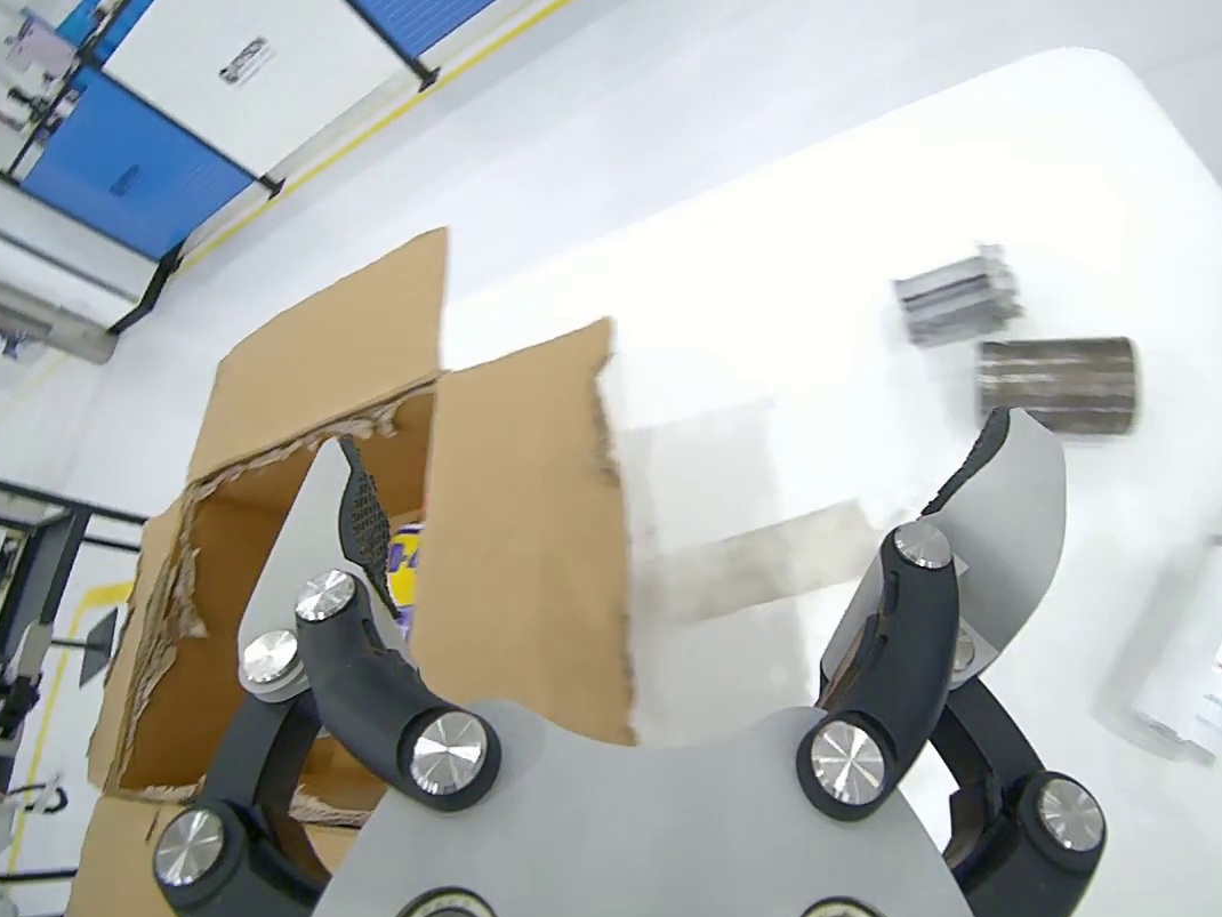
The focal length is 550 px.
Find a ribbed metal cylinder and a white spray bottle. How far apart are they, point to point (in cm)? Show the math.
Ribbed metal cylinder: pixel (957, 295), depth ≈ 32.0 cm
White spray bottle: pixel (1220, 645), depth ≈ 20.7 cm
Gap in the image plane ≈ 17.4 cm
Depth gap = 32.0 − 20.7 = 11.3 cm
Distance = √(gap in the image plane² + depth gap²) = √(17.4² + 11.3²) = 20.7 cm
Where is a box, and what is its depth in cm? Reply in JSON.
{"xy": [517, 508], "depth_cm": 26.9}
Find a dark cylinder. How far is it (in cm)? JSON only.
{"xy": [1060, 385], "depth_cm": 27.1}
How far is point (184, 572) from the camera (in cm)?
41.9
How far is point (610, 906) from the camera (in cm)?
5.0
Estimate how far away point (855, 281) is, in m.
0.41
